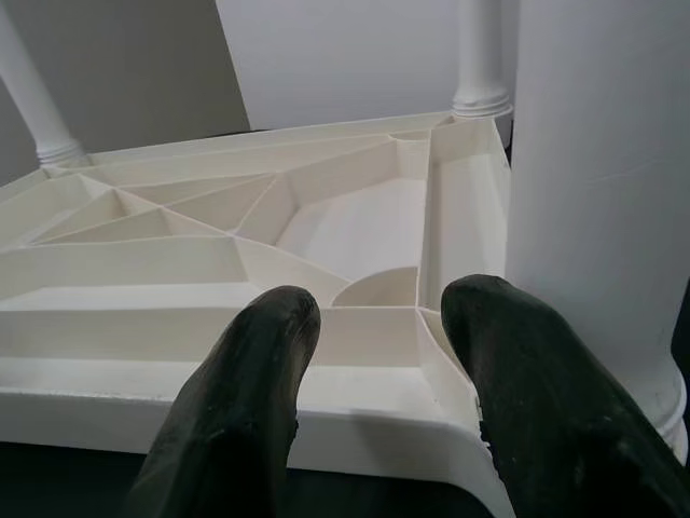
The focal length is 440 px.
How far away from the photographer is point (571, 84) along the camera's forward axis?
7.6 cm

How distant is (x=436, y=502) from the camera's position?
0.119 metres

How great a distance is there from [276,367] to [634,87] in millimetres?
73

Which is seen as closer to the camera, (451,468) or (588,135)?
(588,135)

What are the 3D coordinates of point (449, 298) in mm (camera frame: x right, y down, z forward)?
(22, 9, 93)

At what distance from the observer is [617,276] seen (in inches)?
3.39

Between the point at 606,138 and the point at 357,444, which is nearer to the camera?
the point at 606,138

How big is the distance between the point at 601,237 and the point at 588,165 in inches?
0.58

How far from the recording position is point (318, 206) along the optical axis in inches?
12.15

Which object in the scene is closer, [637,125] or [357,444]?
[637,125]

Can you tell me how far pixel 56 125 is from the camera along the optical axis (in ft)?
1.470

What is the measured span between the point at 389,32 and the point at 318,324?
0.433 m

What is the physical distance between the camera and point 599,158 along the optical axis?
7.8cm

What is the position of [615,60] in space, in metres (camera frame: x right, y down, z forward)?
(0.044, -0.031, 0.070)

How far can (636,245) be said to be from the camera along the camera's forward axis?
82mm

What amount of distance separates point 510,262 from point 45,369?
18.3cm

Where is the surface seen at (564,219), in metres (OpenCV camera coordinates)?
(0.044, -0.007, 0.086)

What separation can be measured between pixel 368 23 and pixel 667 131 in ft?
1.477

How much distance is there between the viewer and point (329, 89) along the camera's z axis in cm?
52.0

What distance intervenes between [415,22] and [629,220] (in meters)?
0.421

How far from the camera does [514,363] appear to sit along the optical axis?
0.069 m
